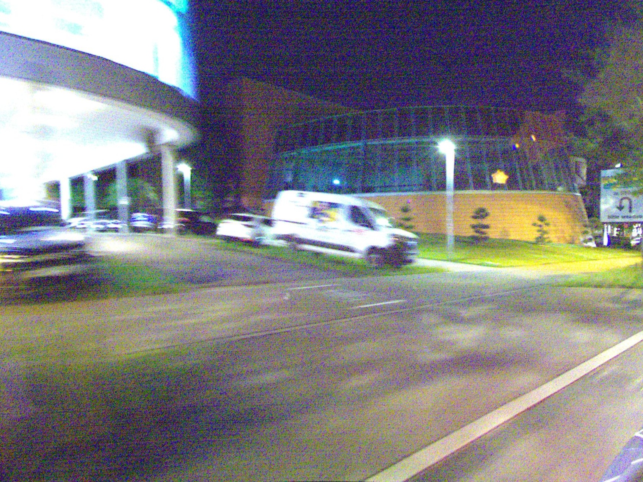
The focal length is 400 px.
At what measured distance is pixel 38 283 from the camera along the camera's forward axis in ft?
21.7

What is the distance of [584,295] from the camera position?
9157 mm

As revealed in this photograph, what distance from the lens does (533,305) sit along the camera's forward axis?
25.5 ft

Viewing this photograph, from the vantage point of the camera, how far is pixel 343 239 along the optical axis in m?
14.2

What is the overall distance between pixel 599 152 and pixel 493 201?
12.2m

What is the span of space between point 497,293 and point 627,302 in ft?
9.09

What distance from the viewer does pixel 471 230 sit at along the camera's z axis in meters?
30.9

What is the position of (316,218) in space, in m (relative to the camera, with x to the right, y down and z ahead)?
(-0.17, -0.80, 14.79)

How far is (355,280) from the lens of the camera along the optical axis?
33.6 feet

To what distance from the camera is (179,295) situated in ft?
25.2

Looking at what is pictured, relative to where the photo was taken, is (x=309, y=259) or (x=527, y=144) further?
(x=527, y=144)

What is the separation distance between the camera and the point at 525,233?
31587 mm

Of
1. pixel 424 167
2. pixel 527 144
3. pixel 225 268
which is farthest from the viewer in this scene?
pixel 424 167

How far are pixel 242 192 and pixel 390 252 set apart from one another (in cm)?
2848

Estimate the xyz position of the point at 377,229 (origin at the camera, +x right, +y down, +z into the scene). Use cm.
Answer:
(190, -36, 1344)

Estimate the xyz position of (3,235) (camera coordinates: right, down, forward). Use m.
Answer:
(-5.50, -0.09, 6.98)

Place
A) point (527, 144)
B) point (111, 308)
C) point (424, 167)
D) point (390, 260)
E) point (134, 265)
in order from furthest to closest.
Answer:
point (424, 167) → point (527, 144) → point (390, 260) → point (134, 265) → point (111, 308)

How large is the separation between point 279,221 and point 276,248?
107 centimetres

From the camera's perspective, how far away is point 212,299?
730 cm

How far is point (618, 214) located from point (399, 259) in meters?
33.4

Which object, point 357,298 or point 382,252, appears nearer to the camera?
point 357,298

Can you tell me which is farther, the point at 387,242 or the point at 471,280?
the point at 387,242

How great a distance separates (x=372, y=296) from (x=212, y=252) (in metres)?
7.66
